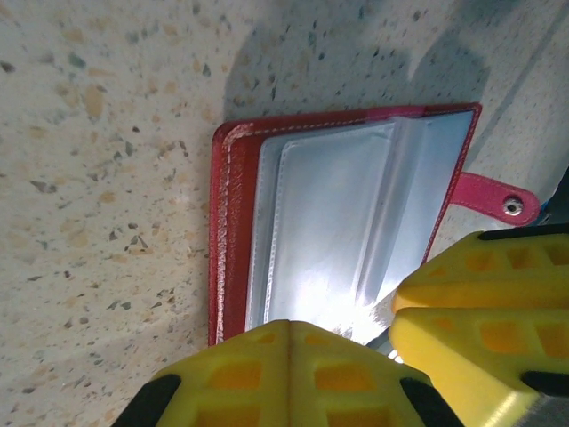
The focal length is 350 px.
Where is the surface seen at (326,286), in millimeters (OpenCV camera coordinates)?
(17, 29, 138)

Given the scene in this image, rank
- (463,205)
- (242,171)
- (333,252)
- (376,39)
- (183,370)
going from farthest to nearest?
1. (463,205)
2. (333,252)
3. (376,39)
4. (242,171)
5. (183,370)

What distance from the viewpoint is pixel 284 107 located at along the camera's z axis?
96 millimetres

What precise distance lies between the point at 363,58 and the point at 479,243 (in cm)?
7.7

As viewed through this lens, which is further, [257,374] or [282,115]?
[282,115]

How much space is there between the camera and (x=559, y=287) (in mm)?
99

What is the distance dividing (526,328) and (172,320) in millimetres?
98

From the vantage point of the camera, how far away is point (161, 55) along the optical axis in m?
0.069

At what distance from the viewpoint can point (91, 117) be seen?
0.065m

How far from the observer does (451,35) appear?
139 millimetres

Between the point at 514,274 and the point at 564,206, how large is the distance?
0.640 m

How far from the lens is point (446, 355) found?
0.093 m

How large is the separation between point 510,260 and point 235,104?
10.2 cm

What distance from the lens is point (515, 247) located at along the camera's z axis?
11.7cm

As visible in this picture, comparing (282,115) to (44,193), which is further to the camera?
(282,115)

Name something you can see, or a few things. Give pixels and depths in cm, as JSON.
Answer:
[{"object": "speckled table", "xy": [107, 179], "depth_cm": 7.2}, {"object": "small red folding wallet", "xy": [232, 222], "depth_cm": 9.2}]

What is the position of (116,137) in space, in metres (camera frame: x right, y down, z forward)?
(-0.034, -0.015, 0.070)

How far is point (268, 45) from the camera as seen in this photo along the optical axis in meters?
0.085
